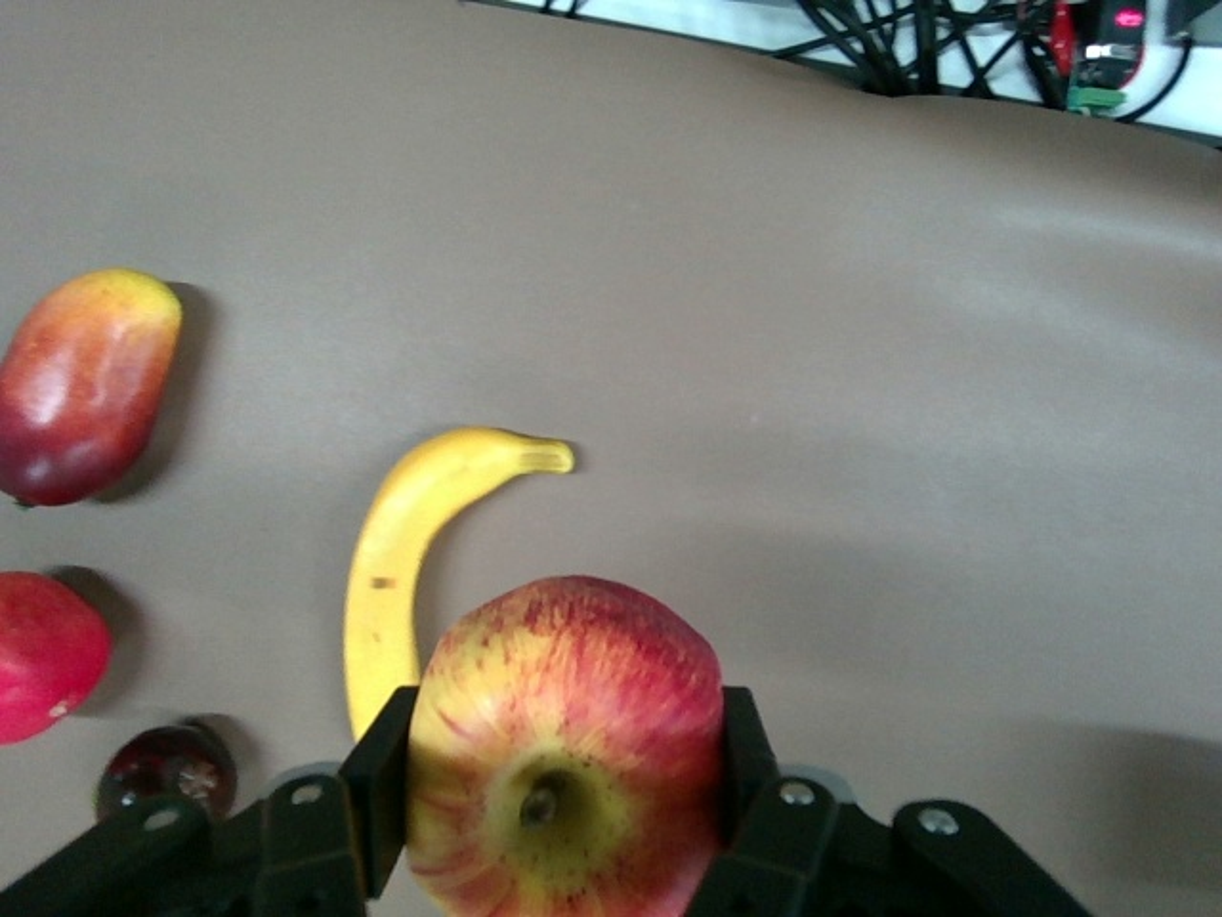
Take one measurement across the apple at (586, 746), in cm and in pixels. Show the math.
Physical size ≈ 5.8 cm
Endpoints: (409, 746), (720, 746)
Apparent size = 720 − 409 = 311 px
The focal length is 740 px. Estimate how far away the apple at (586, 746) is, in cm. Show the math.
Depth = focal length × physical size / apparent size = 740 × 5.8 / 311 = 13.8 cm
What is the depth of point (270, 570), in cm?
39.1
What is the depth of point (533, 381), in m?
0.39
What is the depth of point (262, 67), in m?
0.38
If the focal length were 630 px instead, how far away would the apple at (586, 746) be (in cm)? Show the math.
Depth = focal length × physical size / apparent size = 630 × 5.8 / 311 = 11.7 cm
